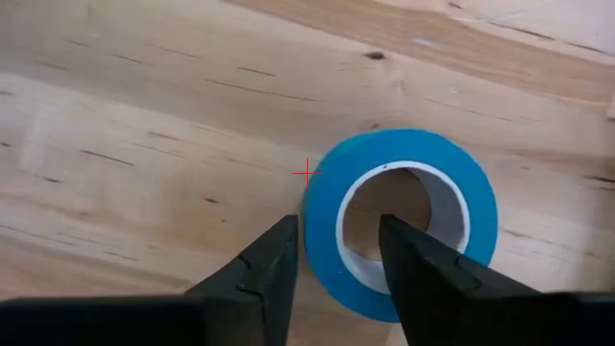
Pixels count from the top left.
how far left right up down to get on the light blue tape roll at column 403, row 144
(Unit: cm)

right 1.5cm / up 3.2cm

